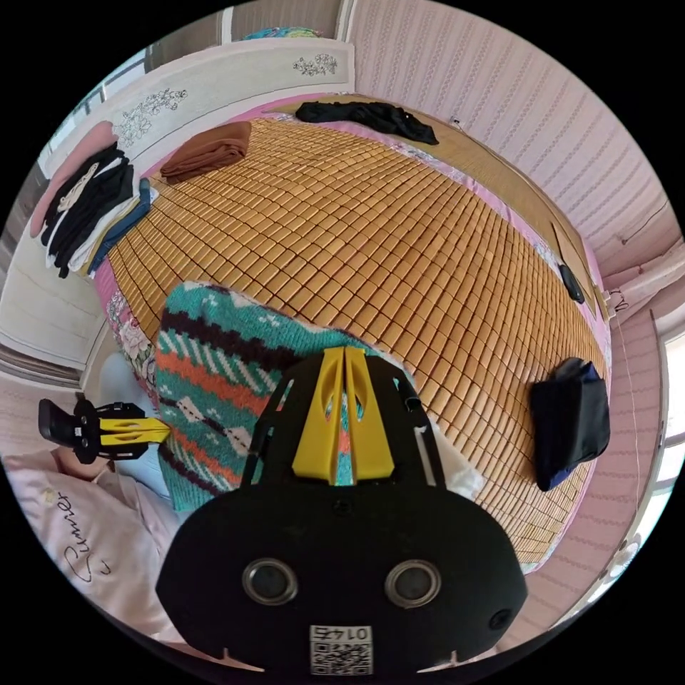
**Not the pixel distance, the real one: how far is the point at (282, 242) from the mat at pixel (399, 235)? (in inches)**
9.6

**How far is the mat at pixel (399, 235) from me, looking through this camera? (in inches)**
15.0

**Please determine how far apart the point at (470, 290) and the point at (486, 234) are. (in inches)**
9.7

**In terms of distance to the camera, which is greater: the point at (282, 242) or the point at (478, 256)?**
point at (478, 256)

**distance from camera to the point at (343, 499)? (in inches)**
1.8

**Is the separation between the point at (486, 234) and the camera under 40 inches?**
Yes.

